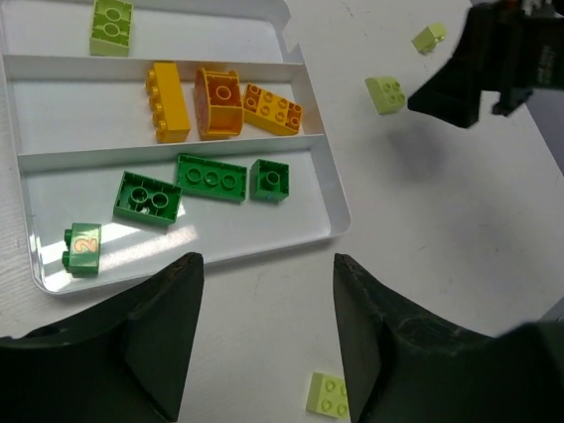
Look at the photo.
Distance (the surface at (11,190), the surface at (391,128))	398 mm
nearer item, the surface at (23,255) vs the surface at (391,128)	the surface at (23,255)
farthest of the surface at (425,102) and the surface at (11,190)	the surface at (425,102)
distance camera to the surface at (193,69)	363 mm
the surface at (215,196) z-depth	350 mm
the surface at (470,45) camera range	323 mm
